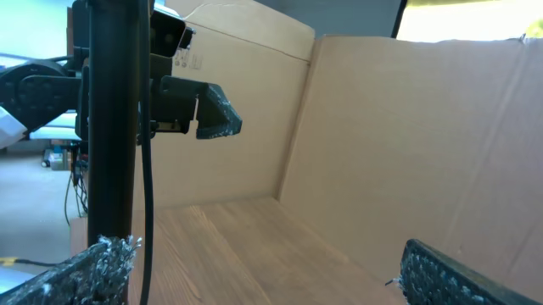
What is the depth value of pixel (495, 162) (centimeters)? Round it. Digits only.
65
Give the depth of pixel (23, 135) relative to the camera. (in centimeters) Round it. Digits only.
29
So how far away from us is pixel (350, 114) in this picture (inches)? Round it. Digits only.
40
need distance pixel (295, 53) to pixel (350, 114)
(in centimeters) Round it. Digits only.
39
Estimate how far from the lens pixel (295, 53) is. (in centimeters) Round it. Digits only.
119
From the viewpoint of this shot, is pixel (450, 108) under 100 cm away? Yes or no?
Yes.
